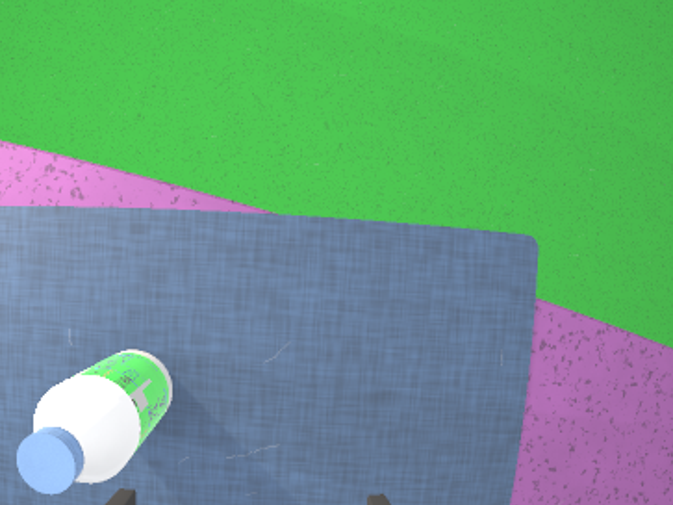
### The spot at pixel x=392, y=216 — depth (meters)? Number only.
1.20

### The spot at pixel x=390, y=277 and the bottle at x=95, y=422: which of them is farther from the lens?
spot at pixel x=390, y=277

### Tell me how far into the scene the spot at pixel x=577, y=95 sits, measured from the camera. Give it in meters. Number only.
1.27

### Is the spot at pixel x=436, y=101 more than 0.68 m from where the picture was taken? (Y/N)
Y

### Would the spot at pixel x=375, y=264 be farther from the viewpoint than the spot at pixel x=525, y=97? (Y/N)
N

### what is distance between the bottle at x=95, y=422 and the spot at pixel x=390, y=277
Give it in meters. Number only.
0.24

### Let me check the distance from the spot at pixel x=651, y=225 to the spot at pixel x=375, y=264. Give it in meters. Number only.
1.15

